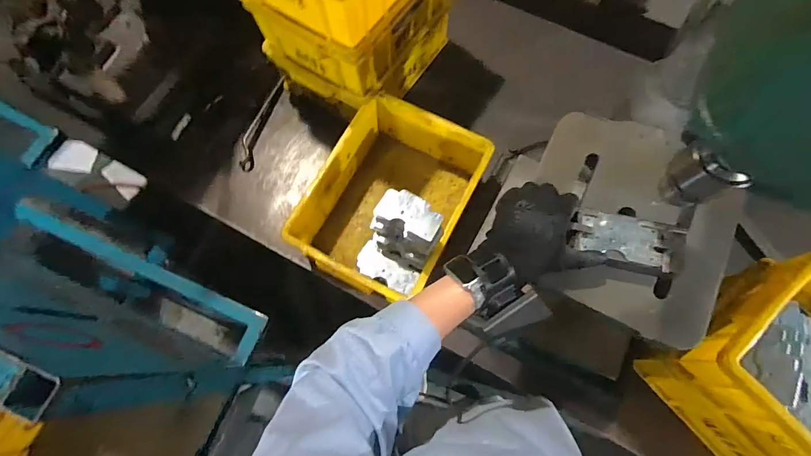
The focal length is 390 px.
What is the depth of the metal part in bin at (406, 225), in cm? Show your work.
Edges: (374, 207), (437, 243)
Actual size ~ 11.6 cm
Size in pixels = sqrt((437 - 374)**2 + (243 - 207)**2) = 73 px
Distance = focal length * actual size / size in pixels = 390 * 11.6 / 73 = 62.0 cm
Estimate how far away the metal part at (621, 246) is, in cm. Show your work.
Edges: (571, 231), (682, 253)
Actual size ~ 13.1 cm
Size in pixels = sqrt((682 - 571)**2 + (253 - 231)**2) = 113 px
Distance = focal length * actual size / size in pixels = 390 * 13.1 / 113 = 45.2 cm
